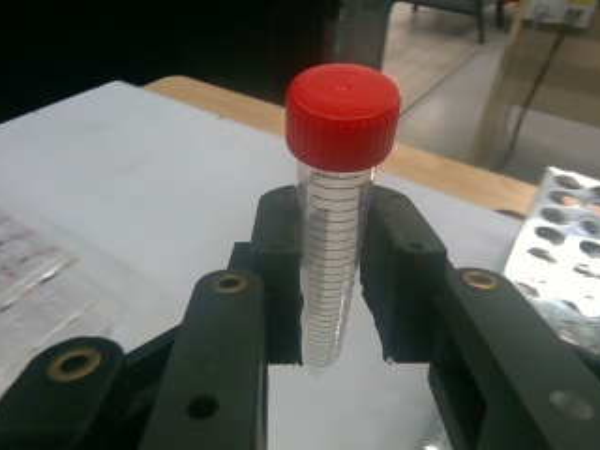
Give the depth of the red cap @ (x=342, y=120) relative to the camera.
2.5 in
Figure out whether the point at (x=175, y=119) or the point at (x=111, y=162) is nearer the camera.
the point at (x=111, y=162)
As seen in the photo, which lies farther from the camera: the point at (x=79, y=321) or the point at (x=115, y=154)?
the point at (x=115, y=154)
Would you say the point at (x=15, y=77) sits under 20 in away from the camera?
no
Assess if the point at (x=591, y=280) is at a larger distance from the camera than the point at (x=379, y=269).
yes
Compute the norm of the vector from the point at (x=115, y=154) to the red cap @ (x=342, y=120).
17.0 in
